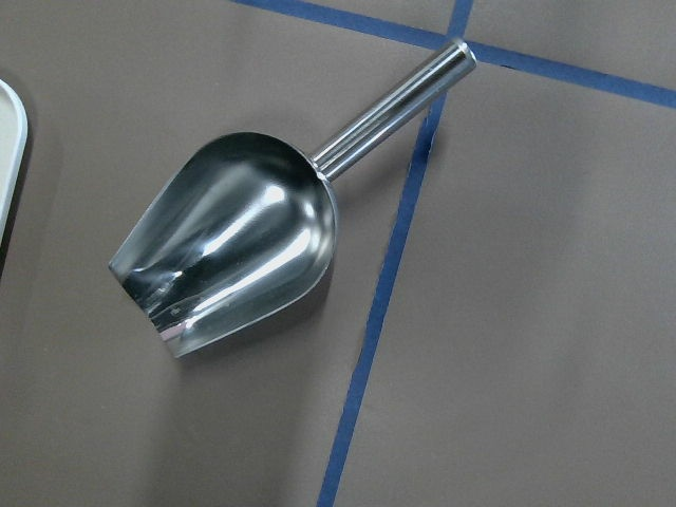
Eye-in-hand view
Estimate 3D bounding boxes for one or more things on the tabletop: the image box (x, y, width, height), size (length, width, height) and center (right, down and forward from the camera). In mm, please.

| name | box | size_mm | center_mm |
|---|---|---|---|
| metal scoop | [109, 39, 366, 318] | [224, 94, 55] | [-25, -30, 274] |

